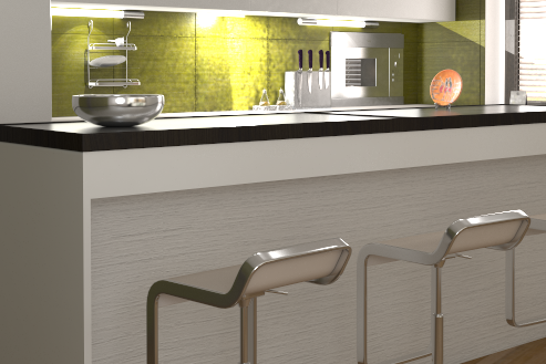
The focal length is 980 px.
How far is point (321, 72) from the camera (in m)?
5.80
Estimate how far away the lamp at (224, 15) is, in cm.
550.3
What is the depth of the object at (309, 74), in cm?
575.1
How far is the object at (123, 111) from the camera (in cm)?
336.7
